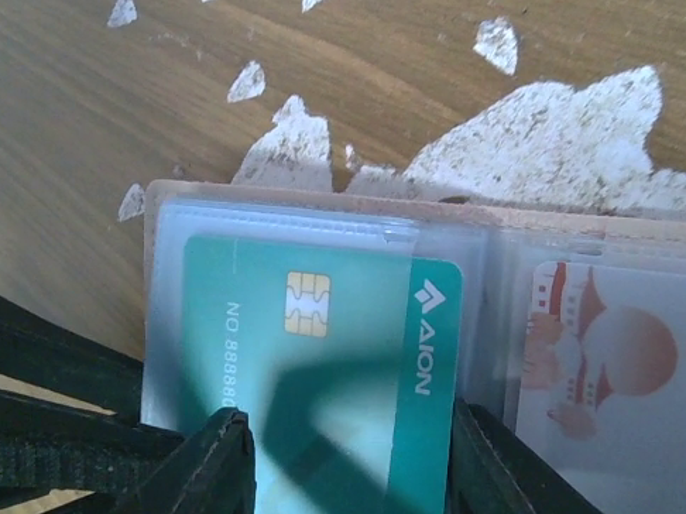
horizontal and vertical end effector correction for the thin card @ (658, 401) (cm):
4.4 right and 1.8 up
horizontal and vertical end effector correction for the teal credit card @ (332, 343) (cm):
0.3 left and 1.5 up
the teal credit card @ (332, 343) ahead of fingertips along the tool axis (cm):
0.7
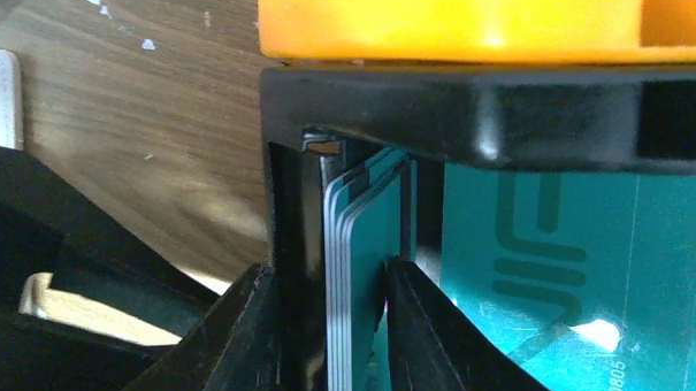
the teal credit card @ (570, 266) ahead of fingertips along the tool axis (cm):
0.7
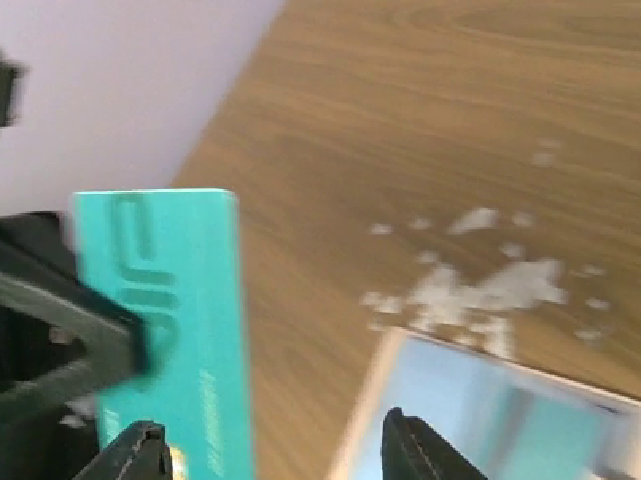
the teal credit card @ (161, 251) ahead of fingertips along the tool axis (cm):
7.3
